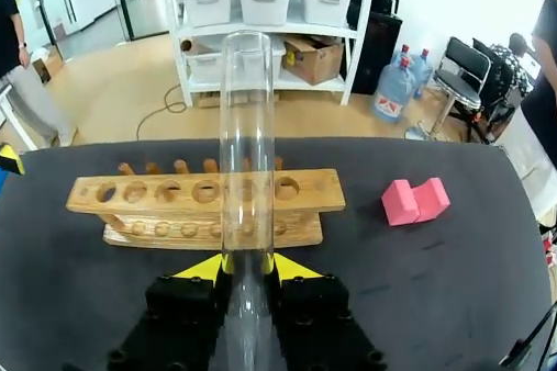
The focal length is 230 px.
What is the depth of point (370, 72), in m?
1.505
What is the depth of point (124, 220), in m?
0.233
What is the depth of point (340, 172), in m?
0.288
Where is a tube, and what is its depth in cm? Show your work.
Position in the image: (248, 87)
Edges: (221, 222), (273, 222)
Size in pixels = 273 − 221 = 52 px
Physical size ≈ 2.2 cm
Distance from the camera = focal length × physical size / size in pixels = 230 × 2.2 / 52 = 9.7 cm
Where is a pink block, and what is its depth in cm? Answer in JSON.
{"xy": [397, 199], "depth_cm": 22.6}
